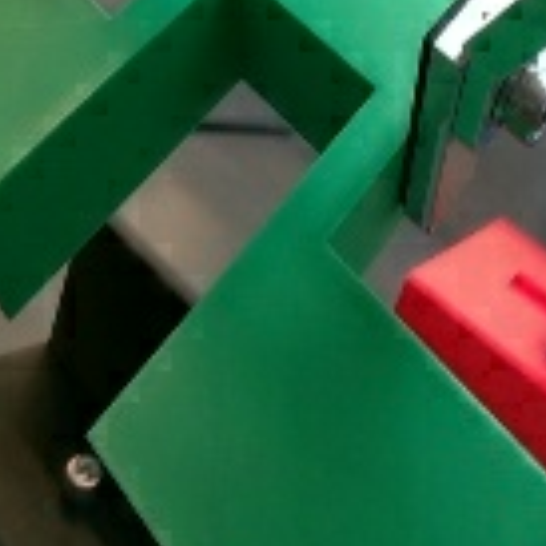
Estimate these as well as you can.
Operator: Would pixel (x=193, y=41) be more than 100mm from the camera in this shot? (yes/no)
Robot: Yes.
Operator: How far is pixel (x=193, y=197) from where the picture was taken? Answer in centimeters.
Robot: 39cm.
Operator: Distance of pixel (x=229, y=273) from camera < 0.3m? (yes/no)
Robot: Yes.
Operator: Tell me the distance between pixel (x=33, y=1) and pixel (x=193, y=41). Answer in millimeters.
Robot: 51mm.
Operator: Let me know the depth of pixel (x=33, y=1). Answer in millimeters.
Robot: 193mm.
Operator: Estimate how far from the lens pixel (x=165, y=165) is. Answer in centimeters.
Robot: 40cm.
